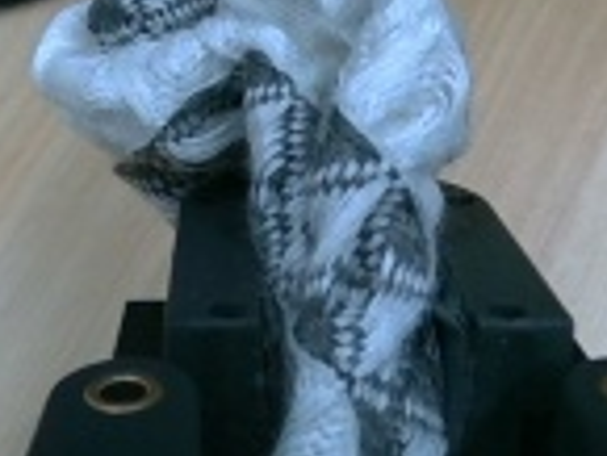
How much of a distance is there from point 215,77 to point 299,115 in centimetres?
1.1

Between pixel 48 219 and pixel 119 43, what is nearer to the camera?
pixel 119 43

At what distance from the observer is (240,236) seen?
9.4 centimetres

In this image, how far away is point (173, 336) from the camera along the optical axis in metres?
0.080

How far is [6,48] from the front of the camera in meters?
0.176

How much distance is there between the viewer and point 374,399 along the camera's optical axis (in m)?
0.082

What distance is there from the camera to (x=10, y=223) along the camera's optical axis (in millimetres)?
163

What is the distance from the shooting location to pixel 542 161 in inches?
6.95

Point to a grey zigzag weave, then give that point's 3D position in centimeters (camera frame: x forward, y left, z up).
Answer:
(299, 43), at (9.4, 0.1, 1.9)

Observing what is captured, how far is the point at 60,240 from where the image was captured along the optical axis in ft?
0.535

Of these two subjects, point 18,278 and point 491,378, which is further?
point 18,278

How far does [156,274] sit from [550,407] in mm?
94

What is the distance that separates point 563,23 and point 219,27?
0.114 m

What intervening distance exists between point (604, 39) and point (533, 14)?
0.049ft

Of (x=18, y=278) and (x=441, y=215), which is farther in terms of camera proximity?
(x=18, y=278)

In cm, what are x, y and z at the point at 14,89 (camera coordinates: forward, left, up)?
(17.3, 5.6, 2.6)

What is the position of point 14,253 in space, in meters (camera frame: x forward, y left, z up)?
(0.161, 0.052, -0.005)

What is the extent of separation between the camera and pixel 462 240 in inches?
3.78
